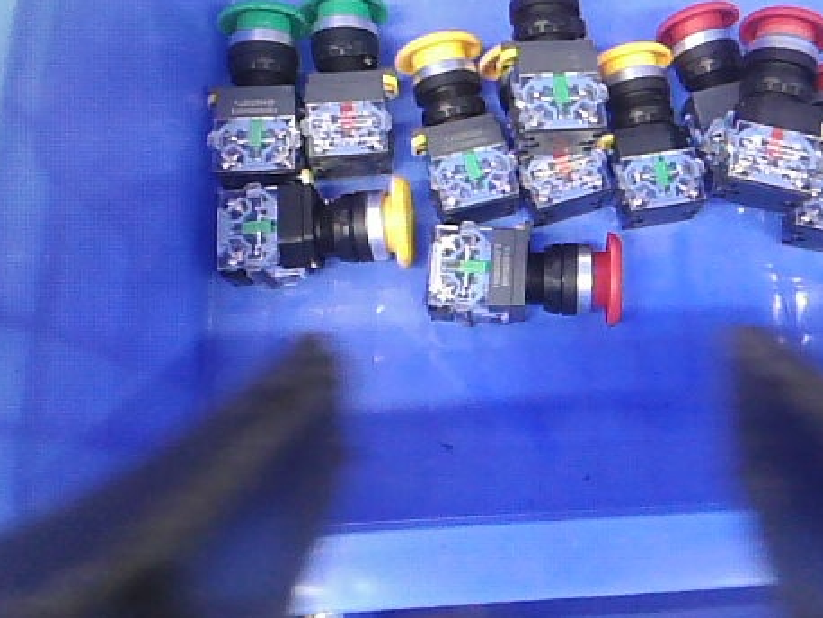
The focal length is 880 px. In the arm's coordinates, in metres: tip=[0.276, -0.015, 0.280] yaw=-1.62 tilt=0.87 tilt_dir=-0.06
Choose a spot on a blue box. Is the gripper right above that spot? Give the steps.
Blue box: at (543, 473)
Going straight down, the gripper lands at: (505, 537)
Error right in the picture: about 0.018 m
Error up in the picture: about 0.045 m
Picture right, in the arm's axes = (cos(yaw), sin(yaw)) = (cos(-1.62), sin(-1.62)) = (-0.049, -0.999)
Picture up, in the arm's axes = (-sin(yaw), cos(yaw)) = (0.999, -0.049)
Move = error right * picture right + error up * picture up = 0.018 * (-0.049, -0.999) + 0.045 * (0.999, -0.049) = (0.044, -0.020) m
New position = tip + move = (0.276, -0.015) + (0.044, -0.020) = (0.320, -0.035) m
Length of the move = sqrt(0.044^2 + (-0.020)^2) = 0.048 m
Lined up (within 0.02 m)? 0.048 >= 0.02, so no
